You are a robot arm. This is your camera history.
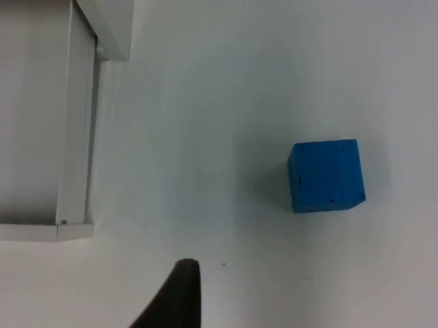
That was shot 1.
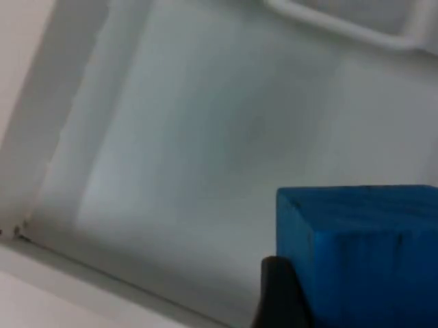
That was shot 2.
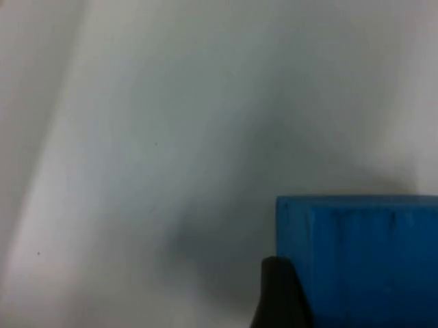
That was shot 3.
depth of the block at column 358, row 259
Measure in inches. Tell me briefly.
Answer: The depth is 3.8 inches.
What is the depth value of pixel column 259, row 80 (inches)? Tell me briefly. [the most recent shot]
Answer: Roughly 6.3 inches.
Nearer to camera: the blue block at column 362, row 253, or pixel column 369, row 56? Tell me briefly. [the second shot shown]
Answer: the blue block at column 362, row 253
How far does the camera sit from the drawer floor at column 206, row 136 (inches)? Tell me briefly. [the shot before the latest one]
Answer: Around 11.9 inches.
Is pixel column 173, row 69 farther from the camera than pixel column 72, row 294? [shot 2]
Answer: Yes.
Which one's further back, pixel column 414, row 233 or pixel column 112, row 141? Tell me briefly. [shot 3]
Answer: Pixel column 112, row 141, I'd say.
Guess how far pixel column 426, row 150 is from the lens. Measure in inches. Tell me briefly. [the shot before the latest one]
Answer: It's about 11.6 inches away.
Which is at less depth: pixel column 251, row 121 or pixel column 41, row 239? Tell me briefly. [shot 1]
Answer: pixel column 41, row 239
